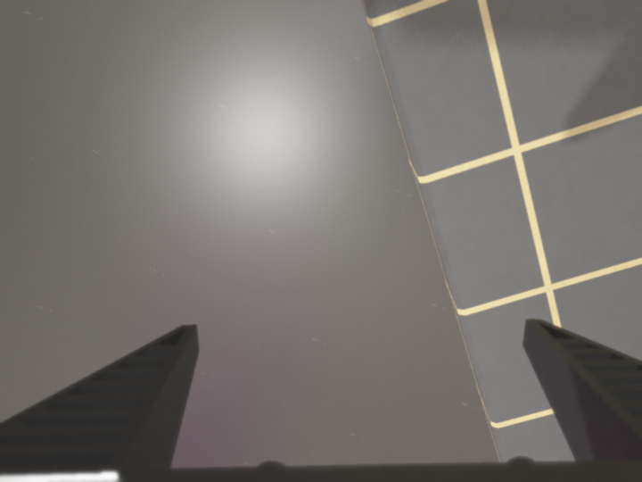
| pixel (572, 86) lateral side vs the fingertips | Right |
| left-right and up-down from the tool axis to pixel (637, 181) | Right by 9 centimetres / up by 2 centimetres |
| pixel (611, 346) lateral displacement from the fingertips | Right by 10 centimetres |
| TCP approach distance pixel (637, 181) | 6 centimetres |
